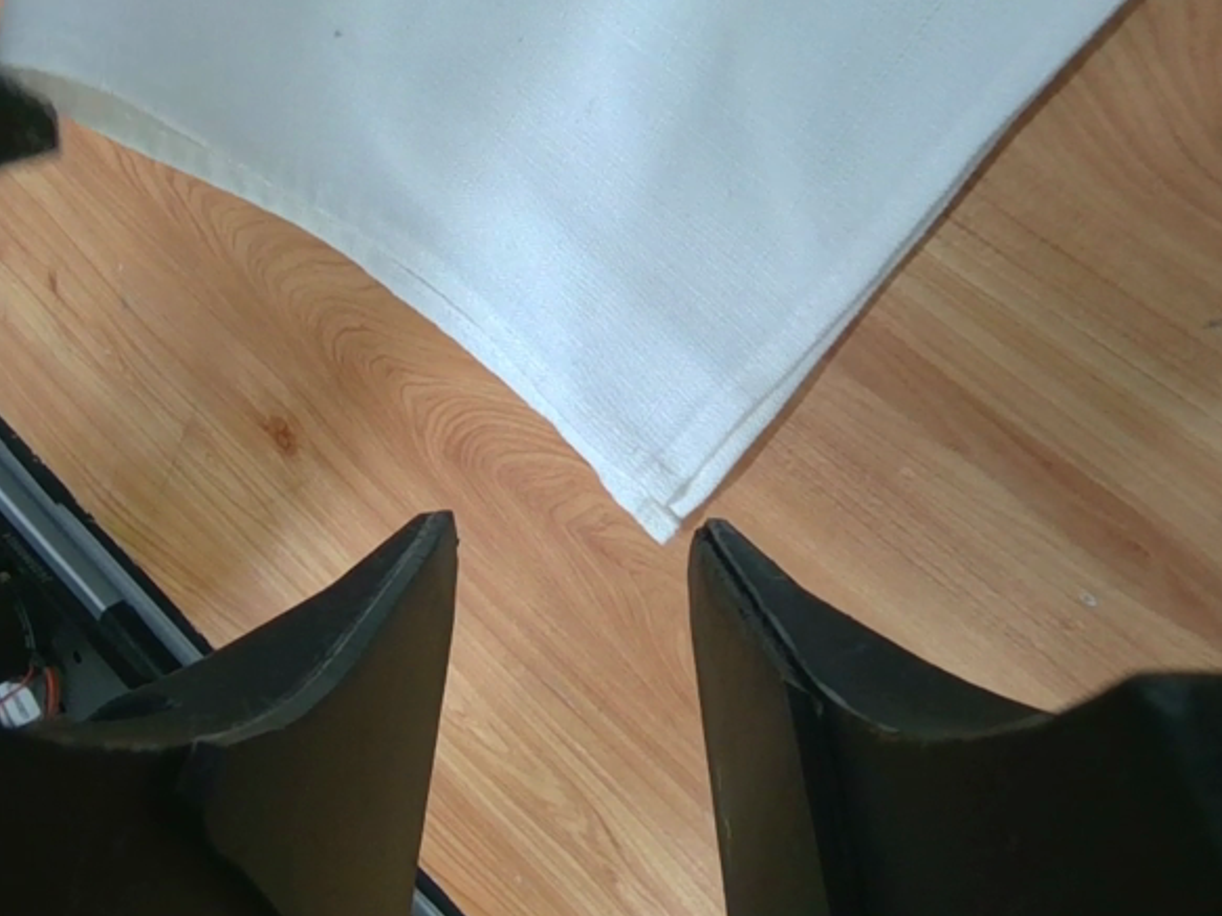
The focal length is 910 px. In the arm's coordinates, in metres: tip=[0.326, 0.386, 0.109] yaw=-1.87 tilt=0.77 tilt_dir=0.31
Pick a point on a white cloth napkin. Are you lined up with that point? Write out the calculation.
White cloth napkin: at (629, 133)
Going straight down, the gripper lands at: (740, 416)
Offset right in the image ≈ -0.033 m
Offset up in the image ≈ 0.066 m
Image right, in the arm's axes = (cos(yaw), sin(yaw)) = (cos(-1.87), sin(-1.87)) = (-0.295, -0.956)
Image up, in the arm's axes = (-sin(yaw), cos(yaw)) = (0.956, -0.295)
Move = offset right × image right + offset up × image up = -0.033 × (-0.295, -0.956) + 0.066 × (0.956, -0.295) = (0.073, 0.012) m
Goal = tip + move = (0.326, 0.386) + (0.073, 0.012) = (0.399, 0.398) m
Length of the move = √(0.073² + 0.012²) = 0.074 m
Lined up (within 0.02 m)? 0.074 ≥ 0.02, so no
